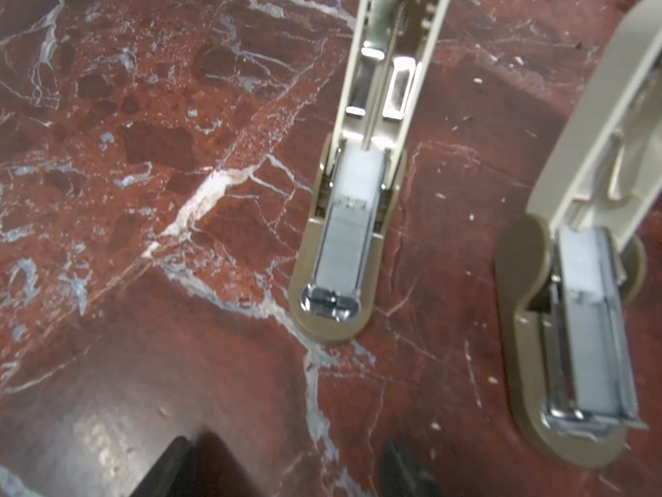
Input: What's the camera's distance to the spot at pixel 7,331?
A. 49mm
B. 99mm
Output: B. 99mm
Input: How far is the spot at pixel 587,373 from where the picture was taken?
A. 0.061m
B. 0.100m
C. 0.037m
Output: B. 0.100m
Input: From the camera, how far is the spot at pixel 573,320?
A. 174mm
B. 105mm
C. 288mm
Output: B. 105mm
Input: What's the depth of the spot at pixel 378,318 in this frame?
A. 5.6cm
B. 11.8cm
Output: B. 11.8cm
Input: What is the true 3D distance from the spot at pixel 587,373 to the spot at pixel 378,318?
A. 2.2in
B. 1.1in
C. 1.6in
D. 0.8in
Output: A. 2.2in
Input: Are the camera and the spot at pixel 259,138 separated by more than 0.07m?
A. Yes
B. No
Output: A. Yes
